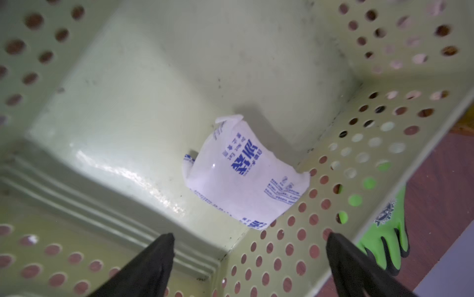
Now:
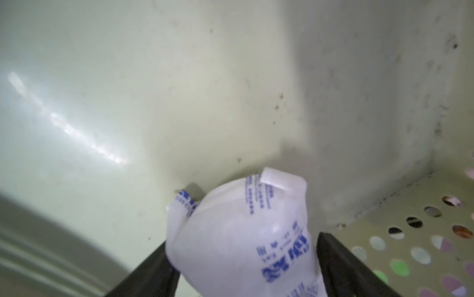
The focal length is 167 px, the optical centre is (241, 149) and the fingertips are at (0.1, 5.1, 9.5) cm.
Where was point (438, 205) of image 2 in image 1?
[366, 102]
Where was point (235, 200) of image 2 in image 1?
[209, 141]
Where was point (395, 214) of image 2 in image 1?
[342, 123]
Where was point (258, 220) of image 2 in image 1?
[219, 140]
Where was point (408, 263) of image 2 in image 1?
[350, 146]
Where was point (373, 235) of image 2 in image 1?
[330, 143]
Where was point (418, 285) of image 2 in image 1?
[357, 154]
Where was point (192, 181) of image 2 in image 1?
[190, 148]
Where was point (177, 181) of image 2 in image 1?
[182, 153]
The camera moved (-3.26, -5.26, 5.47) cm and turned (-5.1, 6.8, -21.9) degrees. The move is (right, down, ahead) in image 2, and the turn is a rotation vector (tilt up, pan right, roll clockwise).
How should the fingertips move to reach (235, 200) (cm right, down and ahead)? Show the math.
In image 1: (209, 141)
Lens distortion: small
Corrected for the turn = (209, 141) rotated by (5.1, -6.8, 21.9) degrees = (196, 110)
Shift in y = 110 - 200 = -90 px
Pixels from centre = 110 - 149 = -39 px
Depth = (focal length · move down - pixels from centre · move ahead) / shift = (167 · (-5.26) - (-39) · 5.47) / (-90) = (-878.42 - (-213.33)) / (-90) = -665.09 / (-90) = 7.4 cm
Right of the camera ≈ -0.3 cm
Down from the camera ≈ 2.1 cm
From the fingertips = (right, down, depth) - fingertips = (-0.3, 2.1, 7.4) - (0.1, 5.1, 9.5) = (-0.4, -3.0, -2.1) cm
Is that point where the fingertips would close? no
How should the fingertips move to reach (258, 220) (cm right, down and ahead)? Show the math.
In image 1: (219, 140)
Lens distortion: small
Corrected for the turn = (219, 140) rotated by (5.1, -6.8, 21.9) degrees = (207, 113)
Shift in y = 113 - 220 = -107 px
Pixels from centre = 113 - 149 = -36 px
Depth = (focal length · move down - pixels from centre · move ahead) / shift = (167 · (-5.26) - (-36) · 5.47) / (-107) = (-878.42 - (-196.92)) / (-107) = -681.5 / (-107) = 6.4 cm
Right of the camera ≈ 0.6 cm
Down from the camera ≈ 2.5 cm
From the fingertips = (right, down, depth) - fingertips = (0.6, 2.5, 6.4) - (0.1, 5.1, 9.5) = (0.5, -2.6, -3.1) cm
Is that point where the fingertips would close? no
